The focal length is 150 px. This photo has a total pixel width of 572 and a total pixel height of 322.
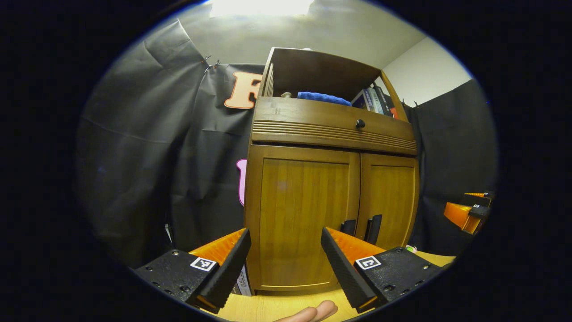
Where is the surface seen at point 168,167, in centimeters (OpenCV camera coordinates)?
(-44.5, 1.6, 41.0)

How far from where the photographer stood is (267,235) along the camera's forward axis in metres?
0.269

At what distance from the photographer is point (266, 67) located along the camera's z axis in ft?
1.318

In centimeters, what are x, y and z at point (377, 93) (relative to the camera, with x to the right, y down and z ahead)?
(43.4, -37.3, 49.1)

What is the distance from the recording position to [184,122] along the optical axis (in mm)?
482

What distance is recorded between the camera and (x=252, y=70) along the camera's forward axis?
0.742 meters

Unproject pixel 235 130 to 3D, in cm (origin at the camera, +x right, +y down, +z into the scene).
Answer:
(-24.8, -18.3, 66.2)

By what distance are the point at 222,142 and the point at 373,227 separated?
69.0 centimetres

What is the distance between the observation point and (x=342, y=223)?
0.285 meters

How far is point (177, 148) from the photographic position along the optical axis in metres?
0.455

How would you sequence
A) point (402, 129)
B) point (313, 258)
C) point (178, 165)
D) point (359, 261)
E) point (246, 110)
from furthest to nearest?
point (246, 110) → point (178, 165) → point (402, 129) → point (313, 258) → point (359, 261)

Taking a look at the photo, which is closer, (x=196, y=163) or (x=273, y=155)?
(x=273, y=155)

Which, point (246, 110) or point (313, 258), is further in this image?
point (246, 110)

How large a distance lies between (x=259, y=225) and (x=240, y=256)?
7.21 inches

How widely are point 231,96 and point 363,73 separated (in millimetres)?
737

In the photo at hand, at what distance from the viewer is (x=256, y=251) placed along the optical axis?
0.260 metres

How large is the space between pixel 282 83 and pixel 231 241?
0.826 meters

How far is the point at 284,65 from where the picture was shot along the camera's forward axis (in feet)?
1.817

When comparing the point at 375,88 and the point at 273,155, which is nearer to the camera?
the point at 273,155

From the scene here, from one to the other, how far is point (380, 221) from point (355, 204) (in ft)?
0.290

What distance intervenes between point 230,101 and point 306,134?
596mm

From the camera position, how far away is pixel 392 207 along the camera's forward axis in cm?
30.5

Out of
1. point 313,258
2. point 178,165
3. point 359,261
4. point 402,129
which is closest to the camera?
point 359,261
